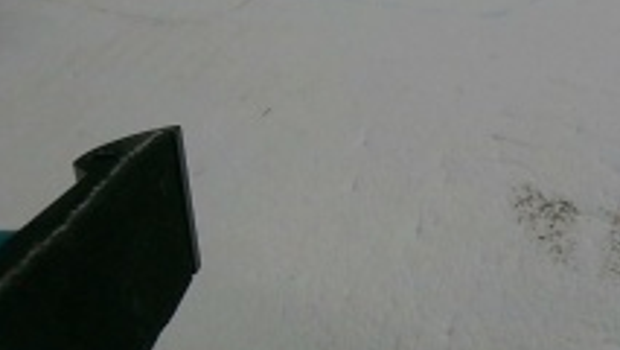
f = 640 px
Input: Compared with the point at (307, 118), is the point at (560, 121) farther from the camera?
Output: no
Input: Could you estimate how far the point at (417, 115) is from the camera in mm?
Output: 214 millimetres
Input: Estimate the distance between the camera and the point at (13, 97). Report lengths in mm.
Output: 280 millimetres
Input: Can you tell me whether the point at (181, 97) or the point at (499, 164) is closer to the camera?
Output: the point at (499, 164)
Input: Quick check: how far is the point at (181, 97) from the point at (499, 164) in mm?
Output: 126 millimetres
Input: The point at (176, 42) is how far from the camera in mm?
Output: 282 millimetres
